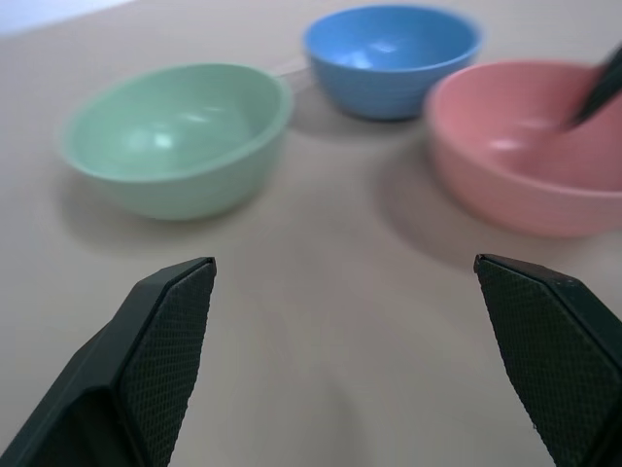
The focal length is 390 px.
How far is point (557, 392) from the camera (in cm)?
6.9
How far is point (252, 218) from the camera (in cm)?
24.1
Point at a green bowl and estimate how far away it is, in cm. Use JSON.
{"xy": [174, 137], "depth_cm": 28.8}
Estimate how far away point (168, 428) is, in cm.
7.0
